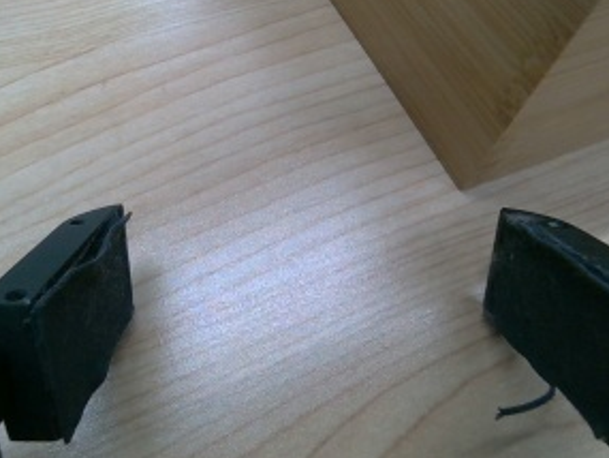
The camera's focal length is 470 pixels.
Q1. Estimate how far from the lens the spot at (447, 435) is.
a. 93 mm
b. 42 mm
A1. a. 93 mm

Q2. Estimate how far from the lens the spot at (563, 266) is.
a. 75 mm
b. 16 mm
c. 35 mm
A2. a. 75 mm

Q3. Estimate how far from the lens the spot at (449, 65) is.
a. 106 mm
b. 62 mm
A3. a. 106 mm

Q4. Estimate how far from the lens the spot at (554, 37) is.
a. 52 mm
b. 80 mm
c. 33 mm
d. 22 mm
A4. b. 80 mm

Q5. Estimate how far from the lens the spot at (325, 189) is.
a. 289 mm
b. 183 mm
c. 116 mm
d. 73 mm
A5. c. 116 mm

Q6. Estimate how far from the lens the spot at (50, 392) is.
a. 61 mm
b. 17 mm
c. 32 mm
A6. a. 61 mm

